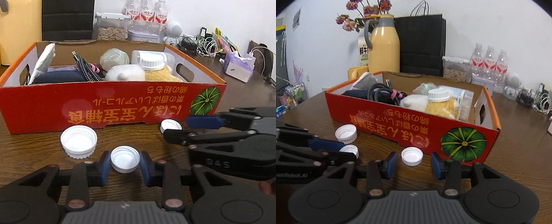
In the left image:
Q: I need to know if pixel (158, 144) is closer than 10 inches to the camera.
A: yes
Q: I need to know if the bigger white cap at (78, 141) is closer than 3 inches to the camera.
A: no
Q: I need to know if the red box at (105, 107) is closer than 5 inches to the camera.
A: no
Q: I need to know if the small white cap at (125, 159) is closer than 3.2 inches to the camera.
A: no
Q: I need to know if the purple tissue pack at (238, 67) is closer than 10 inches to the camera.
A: no
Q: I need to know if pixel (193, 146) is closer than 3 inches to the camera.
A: no
